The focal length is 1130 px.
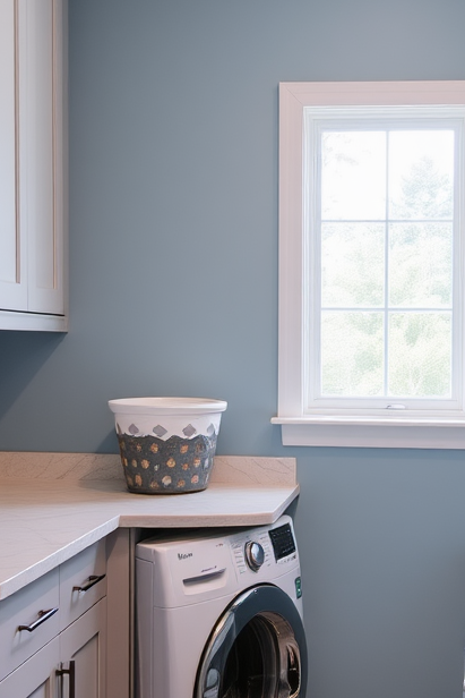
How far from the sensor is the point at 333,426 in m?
3.16

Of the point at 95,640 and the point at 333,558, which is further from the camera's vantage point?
the point at 333,558

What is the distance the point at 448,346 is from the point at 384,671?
95 centimetres

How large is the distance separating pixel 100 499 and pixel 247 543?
0.42 m

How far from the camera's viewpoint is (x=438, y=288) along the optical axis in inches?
128

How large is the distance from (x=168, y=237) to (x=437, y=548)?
1.18 m

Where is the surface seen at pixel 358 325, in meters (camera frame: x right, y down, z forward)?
(0.37, -0.07, 3.29)

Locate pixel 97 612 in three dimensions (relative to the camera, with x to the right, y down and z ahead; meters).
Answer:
(-0.31, 0.61, 2.59)

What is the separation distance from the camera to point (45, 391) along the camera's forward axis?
335 cm

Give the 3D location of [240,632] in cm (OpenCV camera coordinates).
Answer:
(2, 70, 274)

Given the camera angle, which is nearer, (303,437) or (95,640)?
(95,640)

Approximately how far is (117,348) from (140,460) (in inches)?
19.0

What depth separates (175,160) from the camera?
130 inches

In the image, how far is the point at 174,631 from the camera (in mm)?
2549

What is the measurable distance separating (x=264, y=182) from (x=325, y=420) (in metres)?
0.70

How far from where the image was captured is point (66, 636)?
2354 millimetres

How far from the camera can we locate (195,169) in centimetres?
329

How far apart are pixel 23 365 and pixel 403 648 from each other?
137 cm

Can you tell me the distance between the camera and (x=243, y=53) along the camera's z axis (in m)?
3.27

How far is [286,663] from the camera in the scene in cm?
289

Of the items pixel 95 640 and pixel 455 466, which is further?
pixel 455 466
